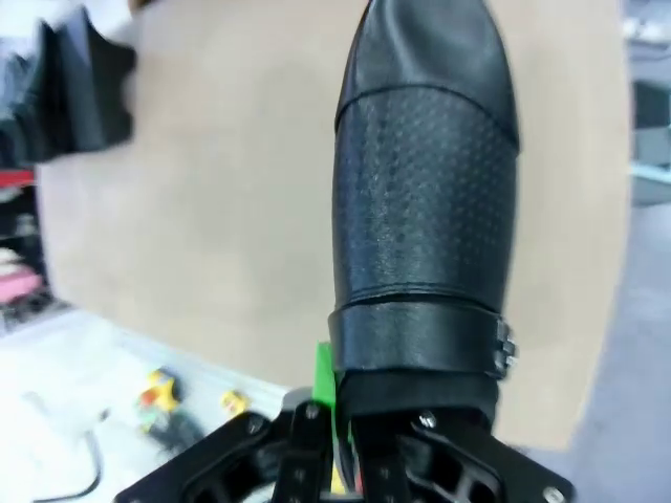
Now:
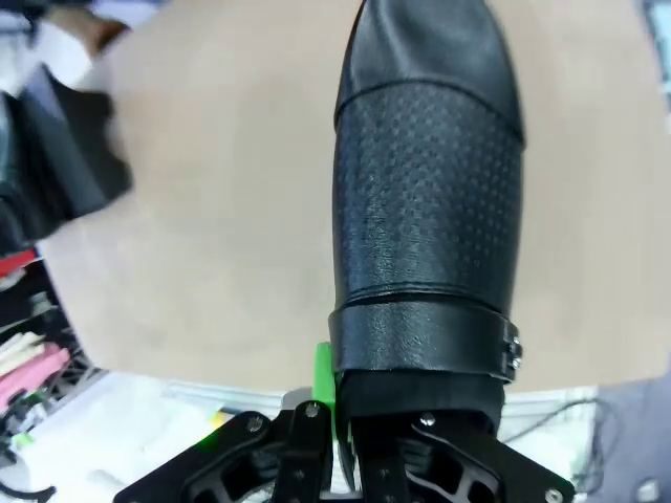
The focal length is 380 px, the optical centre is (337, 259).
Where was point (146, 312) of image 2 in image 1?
[115, 256]
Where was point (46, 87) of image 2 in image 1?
[82, 29]
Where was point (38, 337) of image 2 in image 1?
[17, 257]
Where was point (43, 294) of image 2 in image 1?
[30, 219]
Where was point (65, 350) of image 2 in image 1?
[38, 277]
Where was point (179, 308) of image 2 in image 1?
[144, 260]
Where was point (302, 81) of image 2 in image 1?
[296, 83]
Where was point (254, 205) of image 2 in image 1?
[228, 183]
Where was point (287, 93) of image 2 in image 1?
[281, 91]
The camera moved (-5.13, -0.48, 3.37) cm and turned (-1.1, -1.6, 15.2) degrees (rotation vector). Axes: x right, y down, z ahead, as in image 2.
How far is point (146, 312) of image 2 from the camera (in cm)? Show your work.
Same point in image 1: (115, 256)
Lens distortion: too large to triangulate
Depth by eye ≈ 63.6 cm
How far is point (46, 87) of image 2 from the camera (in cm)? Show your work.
Same point in image 1: (82, 29)
Lens distortion: too large to triangulate
Depth by eye ≈ 38.3 cm
